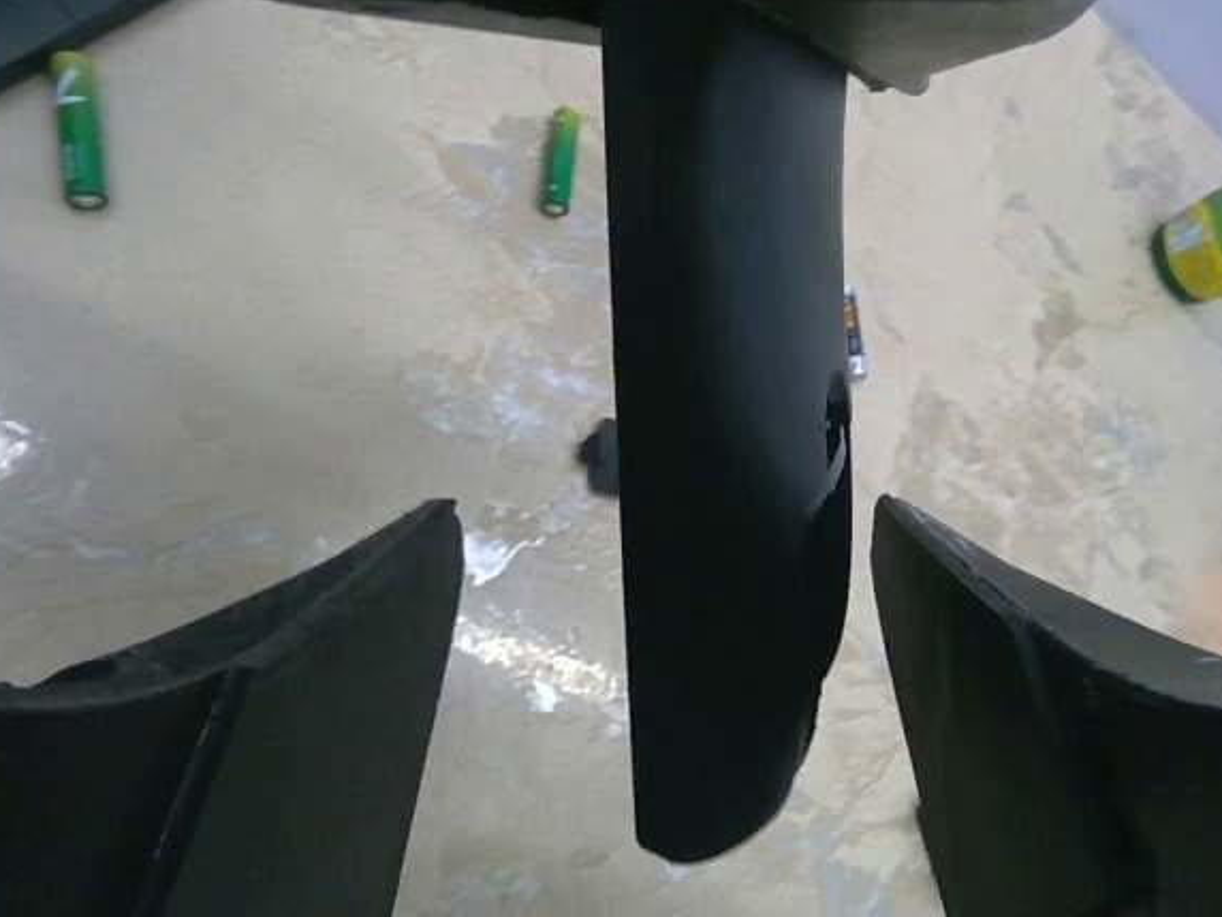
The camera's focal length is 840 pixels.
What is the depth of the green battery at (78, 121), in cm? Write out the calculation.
True span ~ 4.3 cm
Edge pixels: (70, 53), (89, 208)
Span in pixels = sqrt((89 - 70)**2 + (208 - 53)**2) = 156 px
Depth = focal length * true span / span in pixels = 840 * 4.3 / 156 = 23.2 cm
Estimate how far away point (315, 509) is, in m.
0.237
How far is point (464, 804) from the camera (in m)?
0.235
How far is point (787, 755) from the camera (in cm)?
11.3
